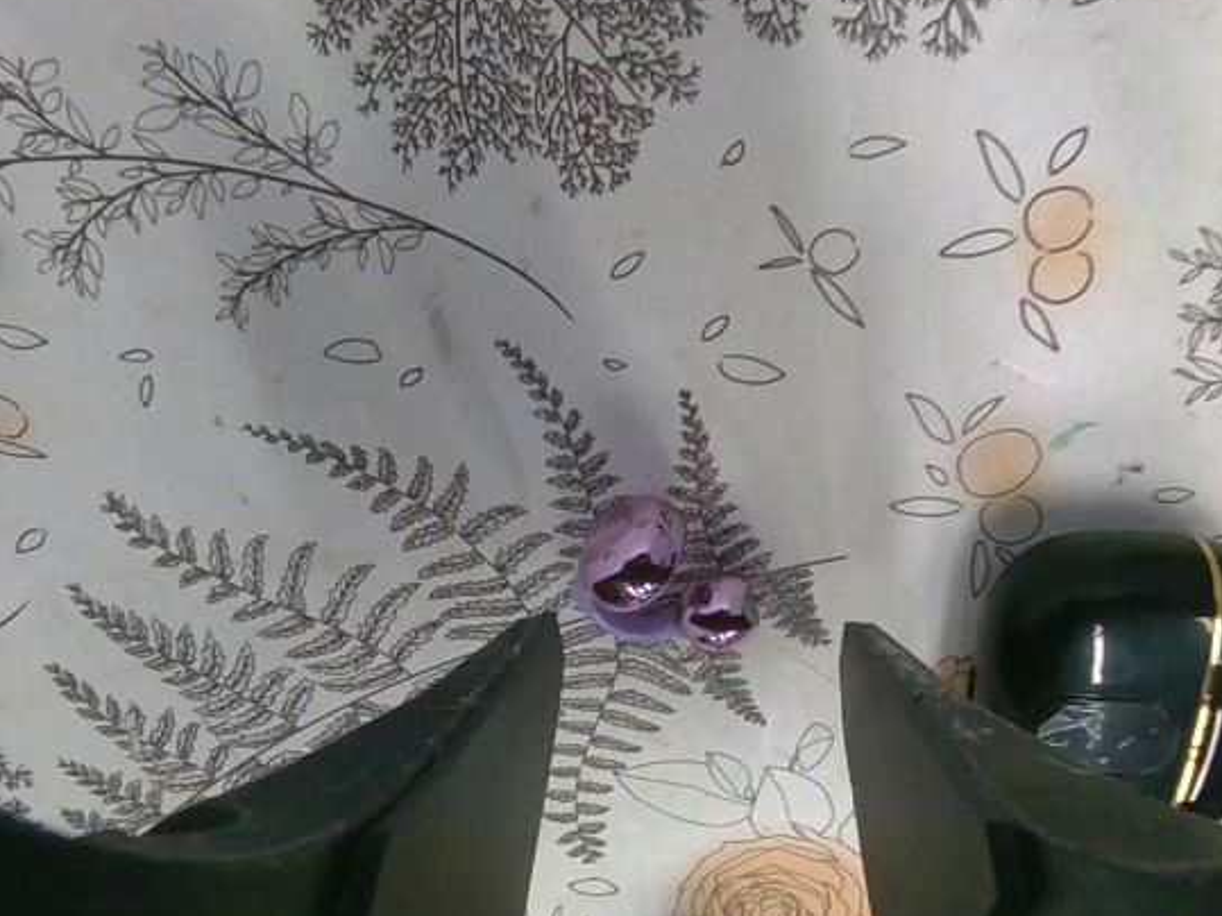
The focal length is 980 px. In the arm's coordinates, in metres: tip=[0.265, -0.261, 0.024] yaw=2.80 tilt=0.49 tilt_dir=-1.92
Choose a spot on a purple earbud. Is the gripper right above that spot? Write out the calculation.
Purple earbud: pixel (635, 606)
Where the gripper would land: (695, 633)
Error right in the image ≈ -0.010 m
Error up in the image ≈ 0.004 m
Image right, in the arm's axes = (cos(yaw), sin(yaw)) = (cos(2.80), sin(2.80)) = (-0.942, 0.335)
Image up, in the arm's axes = (-sin(yaw), cos(yaw)) = (-0.335, -0.942)
Move = error right * image right + error up * image up = -0.010 * (-0.942, 0.335) + 0.004 * (-0.335, -0.942) = (0.008, -0.007) m
New position = tip + move = (0.265, -0.261) + (0.008, -0.007) = (0.273, -0.268) m
Distance to move = sqrt(0.008^2 + (-0.007)^2) = 0.011 m
Lined up (within 0.02 m)? 0.011 < 0.02, so yes
